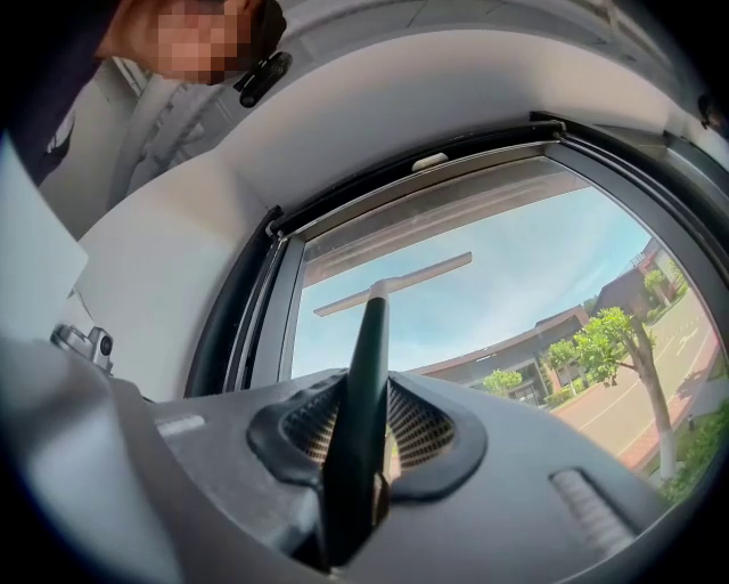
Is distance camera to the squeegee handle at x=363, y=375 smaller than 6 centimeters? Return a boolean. False
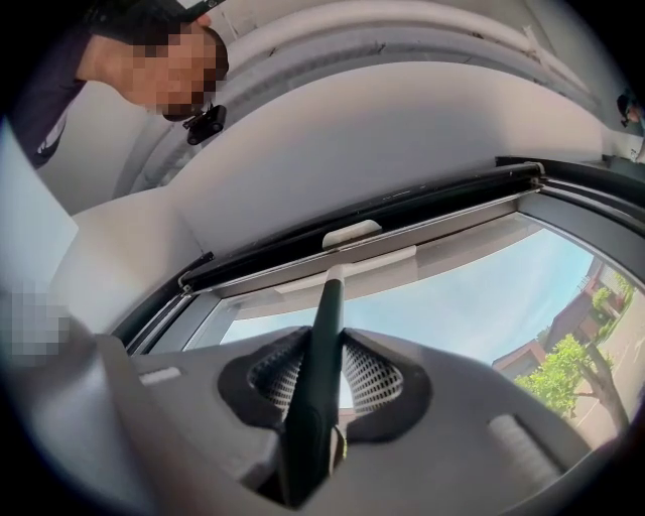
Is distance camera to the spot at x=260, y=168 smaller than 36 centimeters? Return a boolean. True
